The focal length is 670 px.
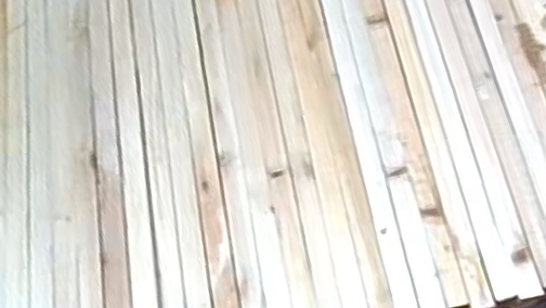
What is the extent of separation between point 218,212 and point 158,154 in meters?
0.074

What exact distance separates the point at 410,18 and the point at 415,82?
0.221 ft

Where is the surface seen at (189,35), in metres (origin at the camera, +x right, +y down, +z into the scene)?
(-0.074, -0.109, 0.628)

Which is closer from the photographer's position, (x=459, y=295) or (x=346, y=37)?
(x=459, y=295)

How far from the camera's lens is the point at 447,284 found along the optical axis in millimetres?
497

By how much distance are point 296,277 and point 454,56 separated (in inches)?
9.26

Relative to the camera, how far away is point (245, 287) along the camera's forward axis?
52.4 cm

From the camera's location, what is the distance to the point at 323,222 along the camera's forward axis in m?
0.535

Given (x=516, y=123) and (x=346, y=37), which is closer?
(x=516, y=123)

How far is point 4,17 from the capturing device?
0.669m

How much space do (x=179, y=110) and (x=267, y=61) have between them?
8.7cm

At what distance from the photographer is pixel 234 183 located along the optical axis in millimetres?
560

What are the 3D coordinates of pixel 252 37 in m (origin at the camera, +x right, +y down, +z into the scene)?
(-0.017, -0.106, 0.617)

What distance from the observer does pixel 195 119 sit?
23.22 inches

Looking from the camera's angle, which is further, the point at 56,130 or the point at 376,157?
the point at 56,130

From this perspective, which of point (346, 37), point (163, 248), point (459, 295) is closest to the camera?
point (459, 295)

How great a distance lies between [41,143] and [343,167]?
10.02 inches

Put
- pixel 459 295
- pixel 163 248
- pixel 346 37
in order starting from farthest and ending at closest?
pixel 346 37 → pixel 163 248 → pixel 459 295

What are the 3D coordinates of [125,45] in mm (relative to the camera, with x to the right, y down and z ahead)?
(-131, -99, 634)

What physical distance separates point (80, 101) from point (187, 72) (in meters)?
0.093

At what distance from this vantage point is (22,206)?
581 mm

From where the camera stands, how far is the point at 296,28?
61.6cm

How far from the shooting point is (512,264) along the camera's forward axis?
1.620 ft
